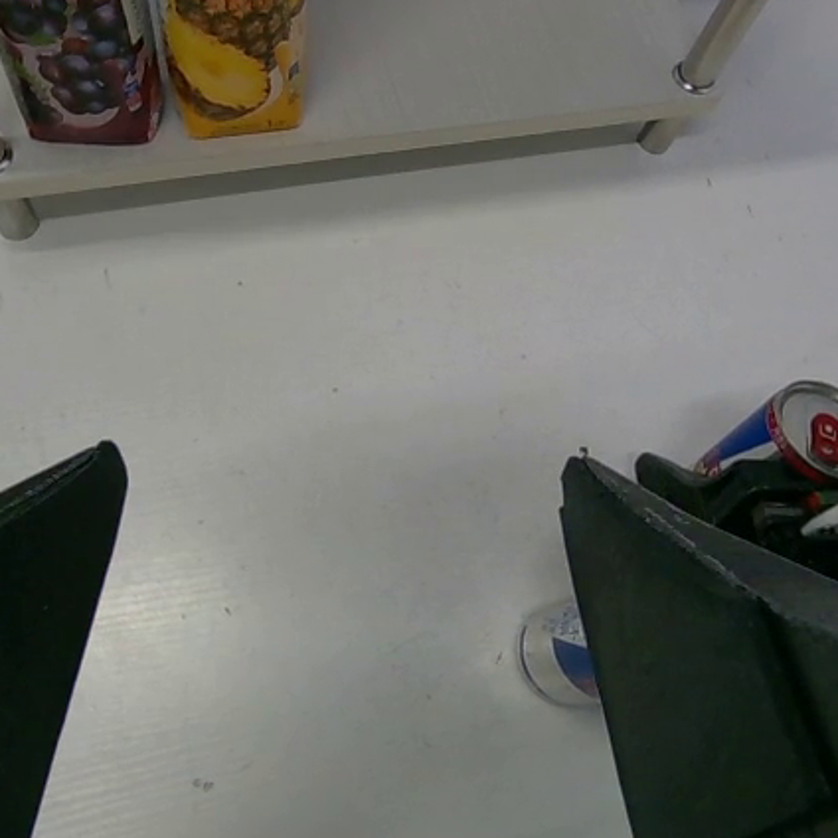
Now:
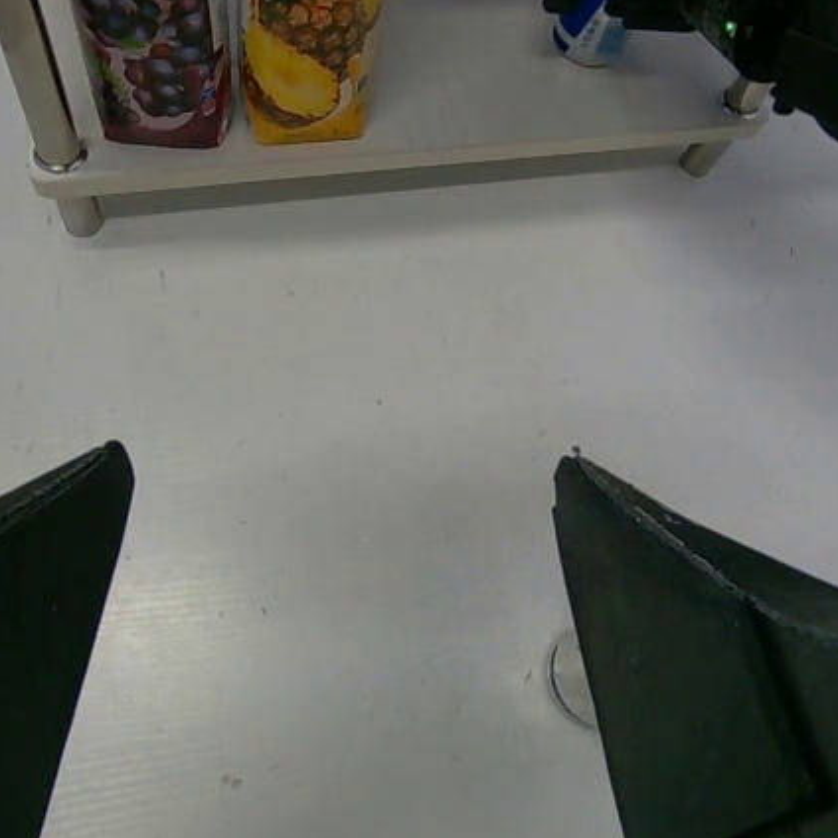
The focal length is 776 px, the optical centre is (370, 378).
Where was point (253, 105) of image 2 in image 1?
[183, 98]
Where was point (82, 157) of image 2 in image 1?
[7, 158]
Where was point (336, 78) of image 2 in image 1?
[264, 67]
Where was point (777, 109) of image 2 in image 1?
moved
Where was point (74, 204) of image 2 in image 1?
[5, 207]
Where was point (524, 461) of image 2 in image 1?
[485, 440]
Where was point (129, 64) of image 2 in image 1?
[42, 60]
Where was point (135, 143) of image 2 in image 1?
[62, 141]
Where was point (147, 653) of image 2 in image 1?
[110, 662]
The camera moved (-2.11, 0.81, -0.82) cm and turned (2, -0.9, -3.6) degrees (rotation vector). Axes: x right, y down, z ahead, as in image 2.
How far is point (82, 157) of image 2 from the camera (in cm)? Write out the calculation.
Same point in image 1: (7, 158)
Lens distortion: small
With the camera's turn undone = (7, 158) rotated by (-2, 0.9, 3.6) degrees = (39, 167)
Shift in x = 39 - 82 = -43 px
Pixels from centre = 39 - 370 = -331 px
Depth = (focal length * move right - pixels from centre * move ahead) / shift = (776 * (-2.11) - (-331) * (-0.82)) / (-43) = (-1637.36 - 271.42) / (-43) = -1908.78 / (-43) = 44.4 cm
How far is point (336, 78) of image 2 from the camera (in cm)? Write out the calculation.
Same point in image 1: (264, 67)
Lens distortion: small
With the camera's turn undone = (264, 67) rotated by (-2, 0.9, 3.6) degrees = (296, 93)
Shift in x = 296 - 336 = -40 px
Pixels from centre = 296 - 370 = -74 px
Depth = (focal length * move right - pixels from centre * move ahead) / shift = (776 * (-2.11) - (-74) * (-0.82)) / (-40) = (-1637.36 - 60.68) / (-40) = -1698.04 / (-40) = 42.5 cm
